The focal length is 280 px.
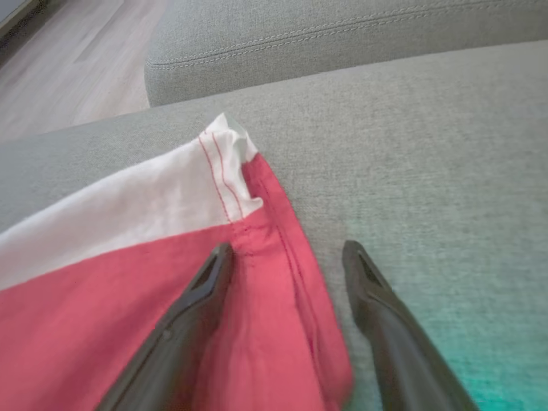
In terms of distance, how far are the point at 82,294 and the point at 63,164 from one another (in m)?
0.135

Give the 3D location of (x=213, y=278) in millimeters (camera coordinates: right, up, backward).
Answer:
(-19, -23, -88)

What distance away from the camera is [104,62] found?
130.5 centimetres

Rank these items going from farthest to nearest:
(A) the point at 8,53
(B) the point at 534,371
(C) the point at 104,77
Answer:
1. (A) the point at 8,53
2. (C) the point at 104,77
3. (B) the point at 534,371

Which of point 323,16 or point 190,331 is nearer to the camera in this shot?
point 190,331

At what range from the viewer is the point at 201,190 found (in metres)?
0.105

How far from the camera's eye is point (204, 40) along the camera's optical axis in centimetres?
32.1

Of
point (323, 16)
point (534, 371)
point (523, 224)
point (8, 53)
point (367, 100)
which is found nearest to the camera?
point (534, 371)

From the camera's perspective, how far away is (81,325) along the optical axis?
8.6cm

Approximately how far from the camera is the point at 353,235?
9.8 cm

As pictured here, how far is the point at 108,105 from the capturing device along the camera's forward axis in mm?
1065

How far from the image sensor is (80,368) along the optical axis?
0.261 feet

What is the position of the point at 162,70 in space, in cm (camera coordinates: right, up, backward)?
(-13.0, 15.7, -34.1)

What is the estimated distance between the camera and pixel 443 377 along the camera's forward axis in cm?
5.4

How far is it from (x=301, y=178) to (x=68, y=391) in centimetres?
10.6

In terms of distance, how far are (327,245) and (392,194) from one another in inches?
1.25

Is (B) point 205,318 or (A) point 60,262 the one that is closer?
(B) point 205,318

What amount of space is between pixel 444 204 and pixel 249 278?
73 millimetres

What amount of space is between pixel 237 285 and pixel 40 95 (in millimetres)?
1692

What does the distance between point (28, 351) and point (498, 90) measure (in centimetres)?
21.2

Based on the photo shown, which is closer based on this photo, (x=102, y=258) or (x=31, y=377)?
(x=31, y=377)

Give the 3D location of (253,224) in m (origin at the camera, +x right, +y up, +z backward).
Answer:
(-0.008, -0.007, -0.104)

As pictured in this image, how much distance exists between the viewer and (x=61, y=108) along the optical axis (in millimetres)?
1172
